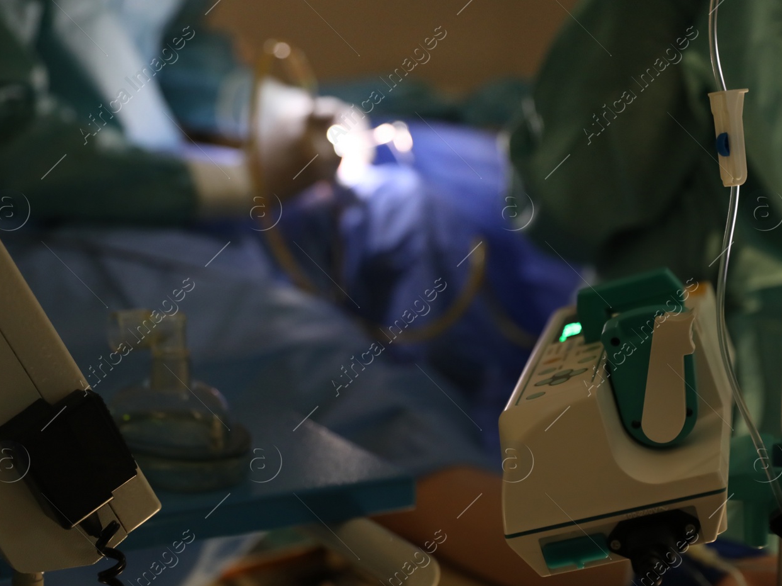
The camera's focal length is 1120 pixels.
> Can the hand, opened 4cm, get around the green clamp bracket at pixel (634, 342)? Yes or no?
No.
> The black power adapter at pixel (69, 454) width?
6.6cm.
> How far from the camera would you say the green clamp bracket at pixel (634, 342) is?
72.7cm.
